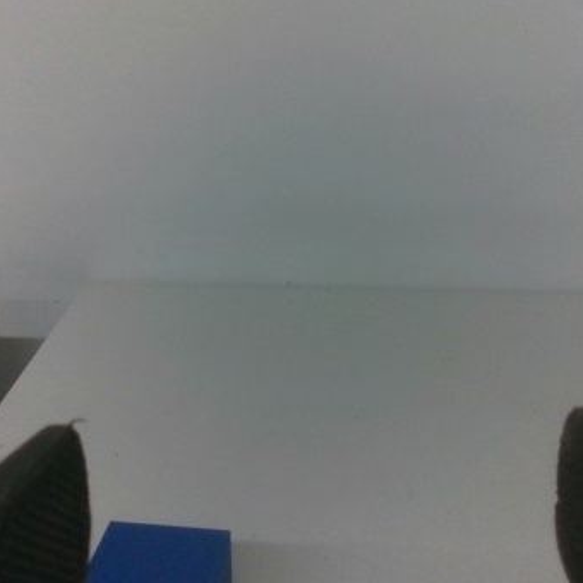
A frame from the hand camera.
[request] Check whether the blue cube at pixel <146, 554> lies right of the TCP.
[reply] no
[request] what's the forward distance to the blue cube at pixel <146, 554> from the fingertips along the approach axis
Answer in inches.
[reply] about 5.5in
